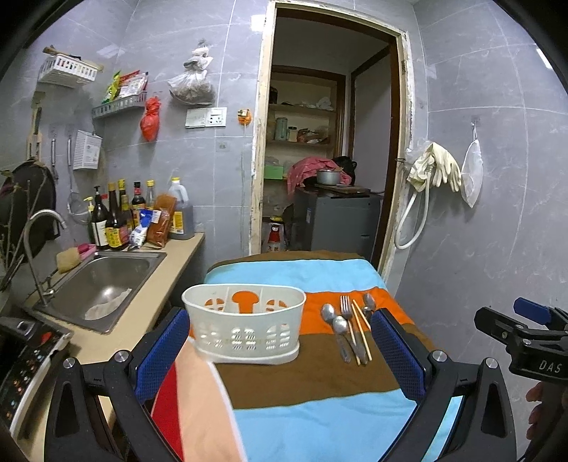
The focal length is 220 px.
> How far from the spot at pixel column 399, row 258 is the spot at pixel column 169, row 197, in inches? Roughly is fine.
That's roughly 46in.
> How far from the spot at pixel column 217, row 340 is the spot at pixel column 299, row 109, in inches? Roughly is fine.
That's roughly 87in.
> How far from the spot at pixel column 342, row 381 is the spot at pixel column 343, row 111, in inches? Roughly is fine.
That's roughly 88in.
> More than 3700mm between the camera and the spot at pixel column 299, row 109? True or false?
false
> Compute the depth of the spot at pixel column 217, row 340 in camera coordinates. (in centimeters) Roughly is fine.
The spot at pixel column 217, row 340 sits about 31cm away.
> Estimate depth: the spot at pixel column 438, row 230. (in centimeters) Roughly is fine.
The camera is 82cm from the spot at pixel column 438, row 230.
